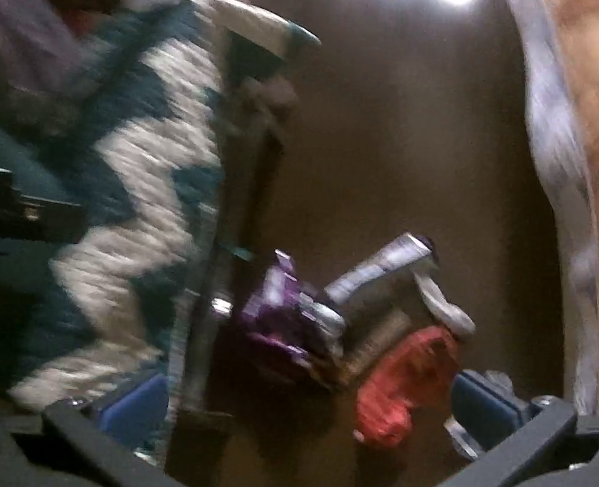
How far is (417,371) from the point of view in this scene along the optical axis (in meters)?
0.589

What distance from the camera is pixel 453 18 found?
3.035ft

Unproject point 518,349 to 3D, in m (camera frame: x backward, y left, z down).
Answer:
(-0.593, -0.325, 0.155)

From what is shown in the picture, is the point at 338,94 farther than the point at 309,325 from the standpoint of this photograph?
Yes

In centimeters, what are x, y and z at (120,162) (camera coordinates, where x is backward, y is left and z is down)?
(-46.3, 19.8, -9.1)

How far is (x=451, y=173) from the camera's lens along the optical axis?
2.463 feet

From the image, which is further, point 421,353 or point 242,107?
point 242,107

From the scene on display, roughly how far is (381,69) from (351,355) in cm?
61.3

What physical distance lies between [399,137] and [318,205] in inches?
8.12

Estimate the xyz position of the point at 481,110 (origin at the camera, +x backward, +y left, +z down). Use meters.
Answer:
(-0.789, -0.349, -0.261)

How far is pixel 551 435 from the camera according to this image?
0.230ft

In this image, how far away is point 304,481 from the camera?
1.979 feet

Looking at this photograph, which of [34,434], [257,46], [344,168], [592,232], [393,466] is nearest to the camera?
[34,434]

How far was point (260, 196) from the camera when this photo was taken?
2.804 feet

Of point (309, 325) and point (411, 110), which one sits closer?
point (309, 325)

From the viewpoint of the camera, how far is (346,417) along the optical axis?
62.5 centimetres

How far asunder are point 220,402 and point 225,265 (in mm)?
227

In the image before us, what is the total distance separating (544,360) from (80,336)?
0.609 metres

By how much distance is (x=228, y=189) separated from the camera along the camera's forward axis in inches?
28.72

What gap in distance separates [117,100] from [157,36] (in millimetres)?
121

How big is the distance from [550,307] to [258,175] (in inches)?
23.02

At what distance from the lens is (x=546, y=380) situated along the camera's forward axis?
22.02 inches

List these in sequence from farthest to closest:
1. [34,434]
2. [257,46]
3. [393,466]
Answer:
[257,46] → [393,466] → [34,434]
